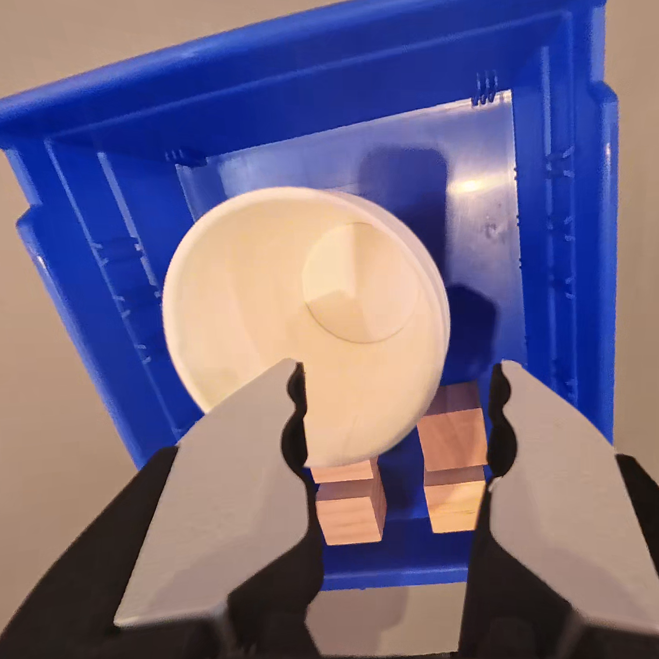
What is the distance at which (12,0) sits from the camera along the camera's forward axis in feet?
0.896

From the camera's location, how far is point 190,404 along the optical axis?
24.9cm

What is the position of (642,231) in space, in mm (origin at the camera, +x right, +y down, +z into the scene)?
(172, -53, 223)

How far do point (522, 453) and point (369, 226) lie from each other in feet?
0.516

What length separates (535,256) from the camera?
21.3 cm

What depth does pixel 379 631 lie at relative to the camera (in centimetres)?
35.3

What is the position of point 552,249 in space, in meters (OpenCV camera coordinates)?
(0.101, -0.035, 0.188)

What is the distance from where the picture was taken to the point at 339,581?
27.9 cm

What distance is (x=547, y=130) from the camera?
0.585 feet

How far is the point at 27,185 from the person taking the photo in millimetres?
195

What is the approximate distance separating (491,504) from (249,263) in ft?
0.406

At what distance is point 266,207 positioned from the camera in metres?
0.136

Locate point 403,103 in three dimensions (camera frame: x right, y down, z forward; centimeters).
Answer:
(3.8, -10.5, 22.2)

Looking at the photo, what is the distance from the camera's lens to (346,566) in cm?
28.5
